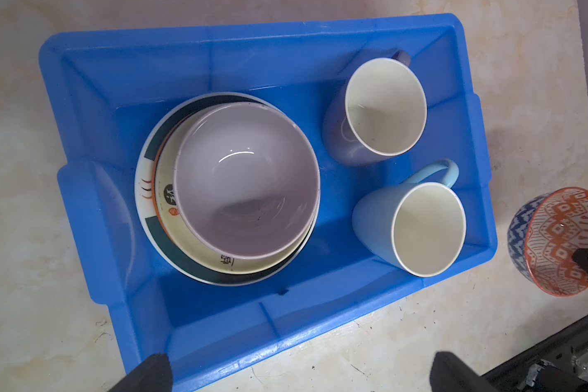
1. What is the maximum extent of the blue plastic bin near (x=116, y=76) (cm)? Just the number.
37.8
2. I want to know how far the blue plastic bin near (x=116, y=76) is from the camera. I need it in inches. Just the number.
8.6
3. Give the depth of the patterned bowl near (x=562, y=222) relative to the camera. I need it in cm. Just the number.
34.5
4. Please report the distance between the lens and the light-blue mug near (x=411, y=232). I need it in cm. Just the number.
30.3
